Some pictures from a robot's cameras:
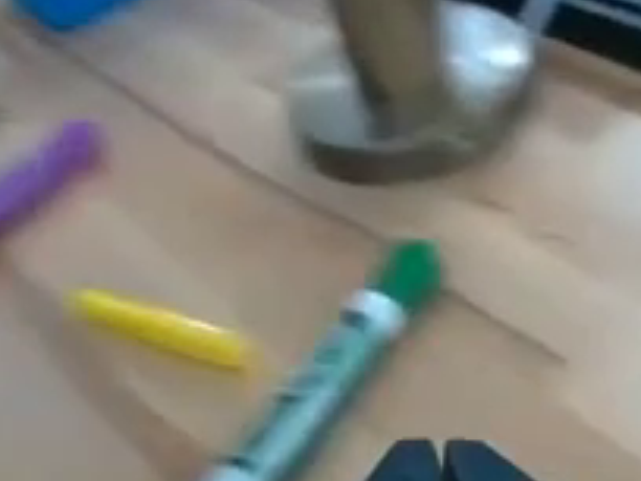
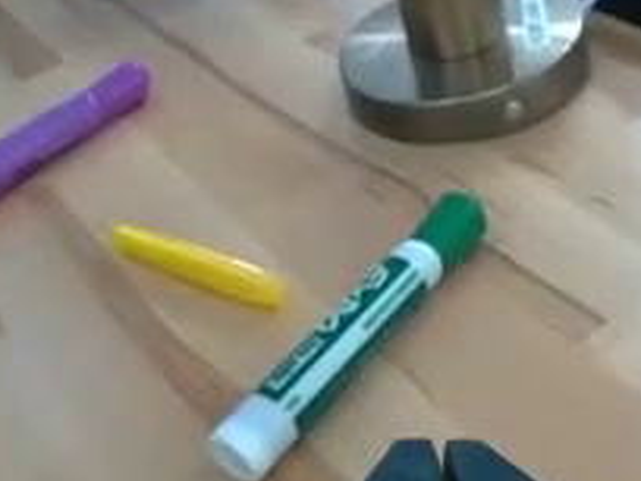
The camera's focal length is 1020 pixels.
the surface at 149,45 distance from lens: 51 centimetres
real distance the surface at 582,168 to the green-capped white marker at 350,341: 12 centimetres
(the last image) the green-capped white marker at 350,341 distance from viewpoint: 29 centimetres
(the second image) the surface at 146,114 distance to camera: 46 centimetres
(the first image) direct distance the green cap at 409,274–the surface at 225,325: 7 centimetres
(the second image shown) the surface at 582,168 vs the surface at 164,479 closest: The surface at 164,479
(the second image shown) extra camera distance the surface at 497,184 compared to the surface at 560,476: 10 centimetres
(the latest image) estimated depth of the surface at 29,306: 36 centimetres
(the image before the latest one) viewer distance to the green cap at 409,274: 33 centimetres
